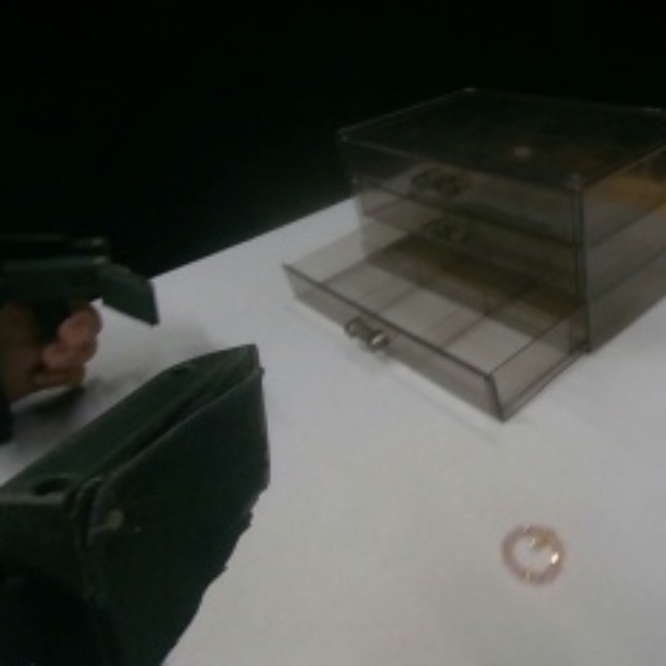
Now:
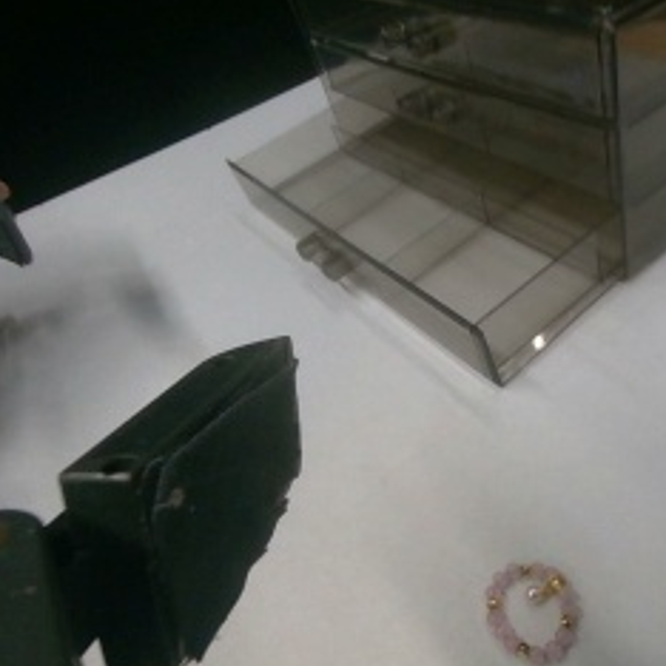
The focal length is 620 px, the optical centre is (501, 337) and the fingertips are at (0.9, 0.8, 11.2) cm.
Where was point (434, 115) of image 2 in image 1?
[451, 236]
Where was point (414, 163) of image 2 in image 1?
[430, 270]
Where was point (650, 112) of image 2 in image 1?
[605, 239]
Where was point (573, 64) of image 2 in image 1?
[552, 206]
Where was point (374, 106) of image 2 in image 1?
[399, 228]
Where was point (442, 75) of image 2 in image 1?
[458, 209]
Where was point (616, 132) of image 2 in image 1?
[582, 251]
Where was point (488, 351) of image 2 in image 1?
[496, 394]
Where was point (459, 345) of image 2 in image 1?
[472, 394]
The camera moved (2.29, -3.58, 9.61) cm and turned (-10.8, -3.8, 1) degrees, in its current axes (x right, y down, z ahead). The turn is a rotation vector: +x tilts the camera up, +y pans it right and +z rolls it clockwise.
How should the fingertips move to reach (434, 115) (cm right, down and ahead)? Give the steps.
Match in image 1: (451, 236)
Lens distortion: small
Without the rotation = (451, 236) rotated by (10.8, 3.8, -1) degrees = (488, 112)
Parallax in x = 488 - 434 = 54 px
Pixels from centre = 488 - 501 = -13 px
Depth = (focal length × move right - pixels from centre × move ahead) / parallax = (620 × 2.29 - (-13) × 9.61) / 54 = (1419.8 - (-124.93)) / 54 = 1544.73 / 54 = 28.6 cm
Right of the camera = (x - centre x) × depth / focal length = (434 - 501) × 28.6 / 620 = -3.1 cm
Down from the camera = (y - centre y) × depth / focal length = (115 - 337) × 28.6 / 620 = -10.2 cm
Offset = (right, down, depth) - fingertips = (-3.1, -10.2, 28.6) - (0.9, 0.8, 11.2) = (-4.0, -11.0, 17.4) cm
Between the fingers? no
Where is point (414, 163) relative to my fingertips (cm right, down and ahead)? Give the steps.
Match in image 1: (430, 270)
Lens distortion: small
Without the rotation = (430, 270) rotated by (10.8, 3.8, -1) degrees = (467, 149)
Parallax in x = 467 - 414 = 53 px
Pixels from centre = 467 - 501 = -34 px
Depth = (focal length × move right - pixels from centre × move ahead) / parallax = (620 × 2.29 - (-34) × 9.61) / 53 = (1419.8 - (-326.74)) / 53 = 1746.54 / 53 = 33.0 cm
Right of the camera = (x - centre x) × depth / focal length = (414 - 501) × 33.0 / 620 = -4.6 cm
Down from the camera = (y - centre y) × depth / focal length = (163 - 337) × 33.0 / 620 = -9.3 cm
Offset = (right, down, depth) - fingertips = (-4.6, -9.3, 33.0) - (0.9, 0.8, 11.2) = (-5.5, -10.1, 21.8) cm
Between the fingers? no
